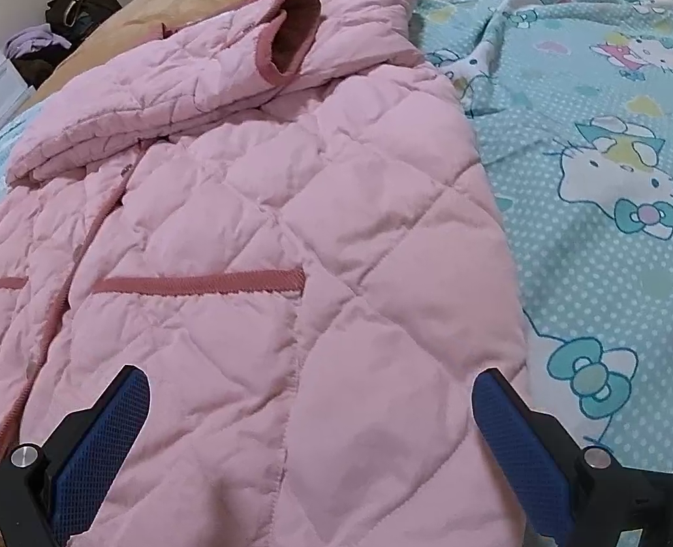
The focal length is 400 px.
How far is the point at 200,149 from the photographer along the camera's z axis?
0.292 m

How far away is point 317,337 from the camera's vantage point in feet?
0.549

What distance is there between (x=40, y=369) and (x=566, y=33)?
544 mm

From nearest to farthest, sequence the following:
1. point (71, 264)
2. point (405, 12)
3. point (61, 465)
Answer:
1. point (61, 465)
2. point (71, 264)
3. point (405, 12)

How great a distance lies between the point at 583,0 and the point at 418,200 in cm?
42.5

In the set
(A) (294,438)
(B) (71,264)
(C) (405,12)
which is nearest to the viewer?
(A) (294,438)

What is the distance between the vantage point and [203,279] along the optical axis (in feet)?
0.661

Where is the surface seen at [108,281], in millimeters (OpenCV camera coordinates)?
(-145, 6, 227)

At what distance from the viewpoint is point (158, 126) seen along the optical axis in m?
0.317

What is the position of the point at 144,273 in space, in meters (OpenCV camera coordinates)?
(-0.113, 0.001, 0.219)

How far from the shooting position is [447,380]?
135 millimetres

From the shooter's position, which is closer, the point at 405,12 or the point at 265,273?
the point at 265,273

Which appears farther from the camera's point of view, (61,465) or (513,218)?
(513,218)

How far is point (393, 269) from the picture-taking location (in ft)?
0.568

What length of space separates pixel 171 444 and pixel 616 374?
197 mm

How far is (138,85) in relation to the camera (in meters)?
0.317

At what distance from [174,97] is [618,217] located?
1.115ft

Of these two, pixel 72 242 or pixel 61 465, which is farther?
pixel 72 242

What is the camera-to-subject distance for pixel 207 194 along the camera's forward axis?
248 millimetres

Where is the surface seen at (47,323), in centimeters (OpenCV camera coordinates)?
(-20.0, 3.7, 22.6)

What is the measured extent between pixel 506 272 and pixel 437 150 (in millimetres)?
88

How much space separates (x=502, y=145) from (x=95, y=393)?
11.05 inches

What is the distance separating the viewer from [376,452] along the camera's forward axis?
0.127 m
